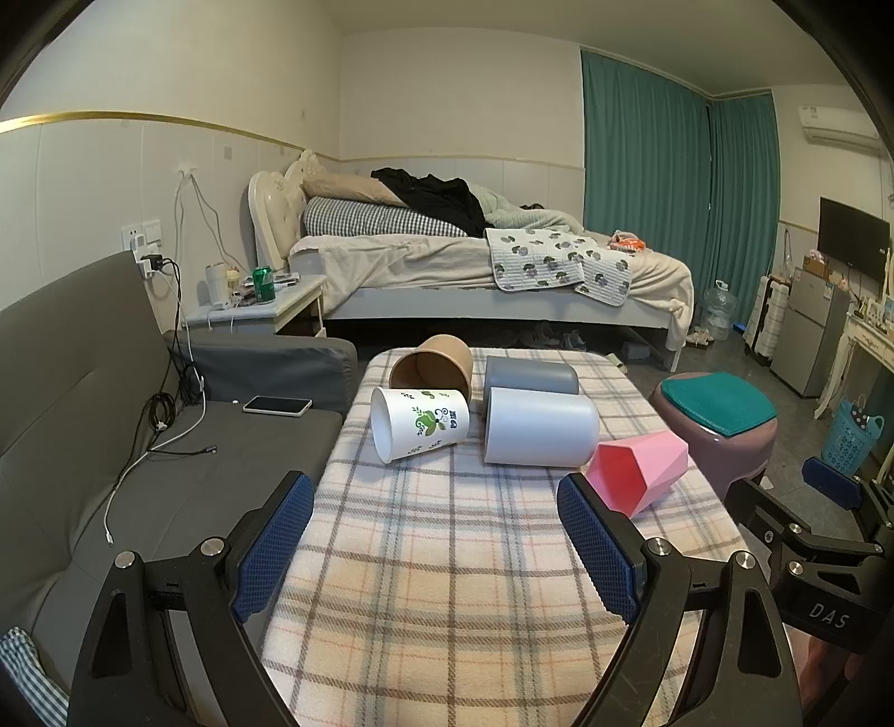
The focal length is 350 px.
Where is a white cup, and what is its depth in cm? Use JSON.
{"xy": [411, 420], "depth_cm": 29.7}
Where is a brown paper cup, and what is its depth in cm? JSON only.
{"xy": [442, 362], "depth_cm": 37.0}
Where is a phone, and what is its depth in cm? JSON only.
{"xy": [262, 405], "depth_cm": 75.2}
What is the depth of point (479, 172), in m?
2.414
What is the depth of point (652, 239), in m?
2.597
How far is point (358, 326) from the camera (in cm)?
171.2
